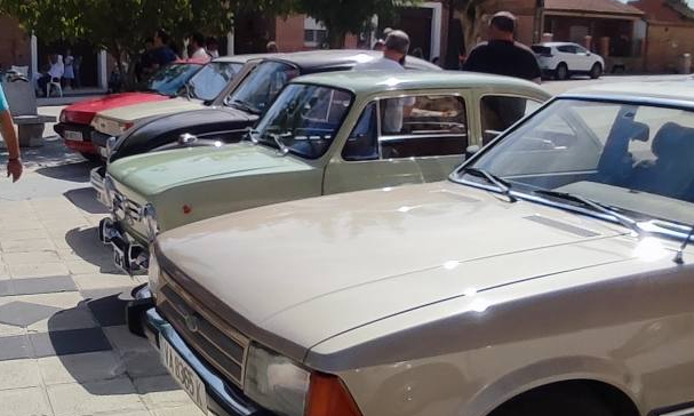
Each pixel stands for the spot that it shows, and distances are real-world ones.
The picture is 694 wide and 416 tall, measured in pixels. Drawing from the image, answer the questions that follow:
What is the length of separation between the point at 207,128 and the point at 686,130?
5.02 metres

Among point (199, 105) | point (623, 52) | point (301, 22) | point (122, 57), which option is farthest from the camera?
point (623, 52)

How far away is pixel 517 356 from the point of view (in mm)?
2788

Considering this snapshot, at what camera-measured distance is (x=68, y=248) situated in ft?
24.5

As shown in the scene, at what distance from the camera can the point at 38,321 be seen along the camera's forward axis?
5.50 meters

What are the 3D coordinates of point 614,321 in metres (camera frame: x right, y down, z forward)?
(0.85, 0.36, 2.96)

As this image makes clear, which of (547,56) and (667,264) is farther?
(547,56)

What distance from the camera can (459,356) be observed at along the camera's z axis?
2.71 m

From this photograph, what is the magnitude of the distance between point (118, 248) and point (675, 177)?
3420 mm

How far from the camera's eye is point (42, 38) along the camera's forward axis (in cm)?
1501

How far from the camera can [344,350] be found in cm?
260

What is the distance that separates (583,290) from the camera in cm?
293

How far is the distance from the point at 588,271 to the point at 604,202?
0.77 metres

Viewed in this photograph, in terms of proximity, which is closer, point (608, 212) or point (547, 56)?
point (608, 212)

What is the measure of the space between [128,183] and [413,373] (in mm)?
3516

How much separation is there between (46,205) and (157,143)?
2.21m

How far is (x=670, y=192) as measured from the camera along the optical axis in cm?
362

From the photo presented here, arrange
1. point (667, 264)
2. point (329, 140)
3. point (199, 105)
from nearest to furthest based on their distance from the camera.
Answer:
point (667, 264)
point (329, 140)
point (199, 105)

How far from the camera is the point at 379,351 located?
2.62m

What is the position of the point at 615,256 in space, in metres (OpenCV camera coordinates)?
(0.91, 0.17, 3.16)

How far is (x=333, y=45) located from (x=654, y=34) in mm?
30121

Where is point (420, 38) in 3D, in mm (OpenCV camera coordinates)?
(3052, -7173, 38864)

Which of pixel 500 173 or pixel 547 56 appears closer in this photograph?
pixel 500 173
